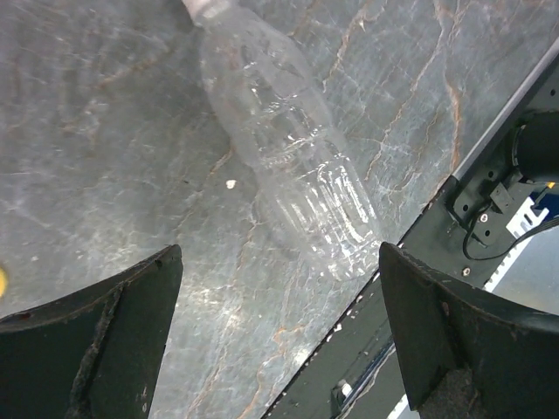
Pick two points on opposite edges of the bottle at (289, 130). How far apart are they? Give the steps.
True size ≈ 6.5 cm
Opposite edges: (239, 156), (329, 111)
Apparent size = √((329 − 239)² + (156 − 111)²) = 101 px
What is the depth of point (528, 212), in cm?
35.1
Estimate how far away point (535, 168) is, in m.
0.300
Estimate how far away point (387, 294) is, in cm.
13.7
